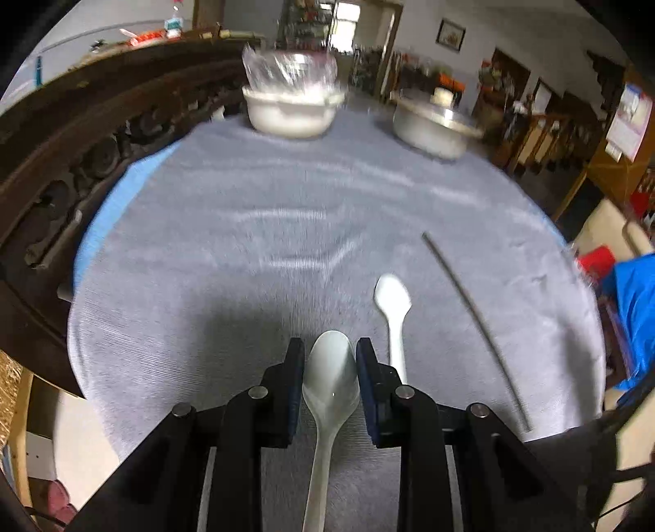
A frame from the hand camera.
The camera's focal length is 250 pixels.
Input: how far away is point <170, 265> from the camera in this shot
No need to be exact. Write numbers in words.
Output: Twenty centimetres.
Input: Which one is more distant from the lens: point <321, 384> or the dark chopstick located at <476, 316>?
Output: The dark chopstick located at <476, 316>.
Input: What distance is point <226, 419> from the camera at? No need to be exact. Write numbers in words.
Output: Six centimetres.
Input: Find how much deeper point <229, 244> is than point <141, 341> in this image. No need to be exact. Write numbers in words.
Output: Seven centimetres.
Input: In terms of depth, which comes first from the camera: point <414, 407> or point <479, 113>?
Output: Point <414, 407>.
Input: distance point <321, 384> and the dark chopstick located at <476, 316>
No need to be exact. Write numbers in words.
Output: Nineteen centimetres.
